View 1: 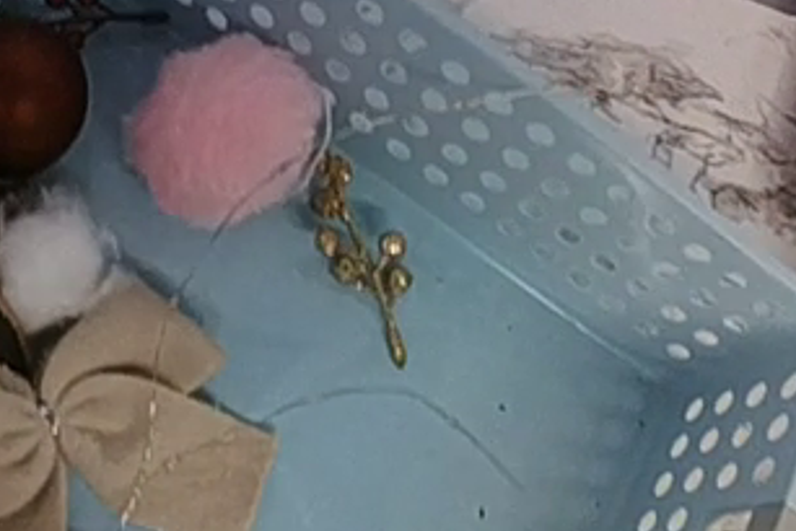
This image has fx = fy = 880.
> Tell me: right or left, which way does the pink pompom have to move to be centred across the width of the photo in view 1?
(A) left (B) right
(B)
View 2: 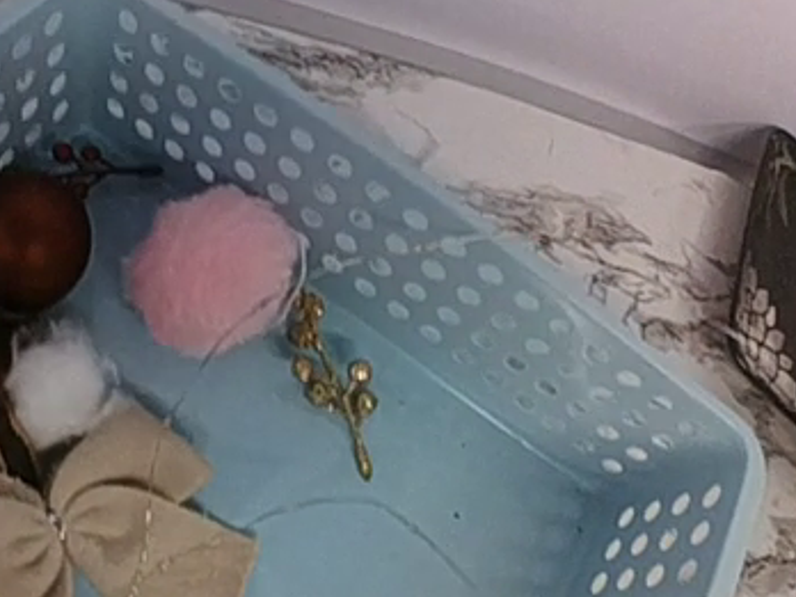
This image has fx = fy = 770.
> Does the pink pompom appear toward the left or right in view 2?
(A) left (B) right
(A)
